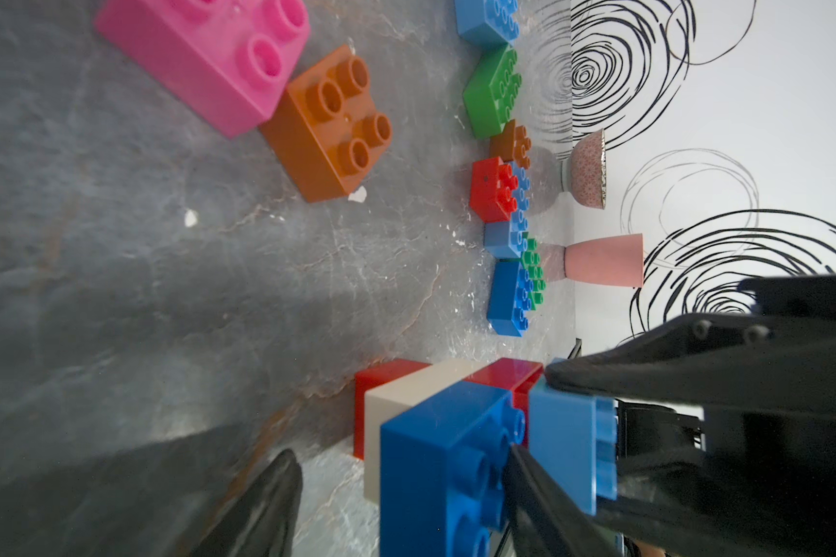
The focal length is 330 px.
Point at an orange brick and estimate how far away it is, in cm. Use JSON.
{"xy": [326, 131], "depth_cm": 9.2}
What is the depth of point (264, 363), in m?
0.097
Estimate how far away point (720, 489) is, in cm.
11.6
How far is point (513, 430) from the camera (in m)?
0.097
